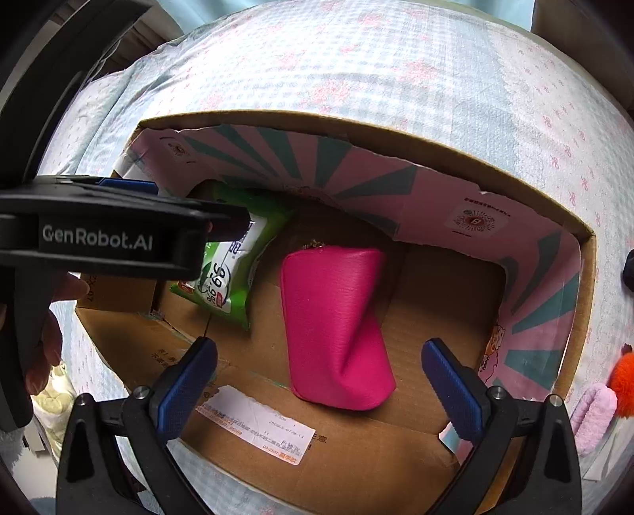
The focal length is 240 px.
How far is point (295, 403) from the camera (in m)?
0.146
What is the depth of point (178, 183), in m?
0.195
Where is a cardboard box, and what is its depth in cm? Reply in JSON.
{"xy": [384, 460], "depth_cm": 10.8}
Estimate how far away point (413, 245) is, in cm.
16.6
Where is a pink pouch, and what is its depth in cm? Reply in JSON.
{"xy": [337, 356], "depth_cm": 12.9}
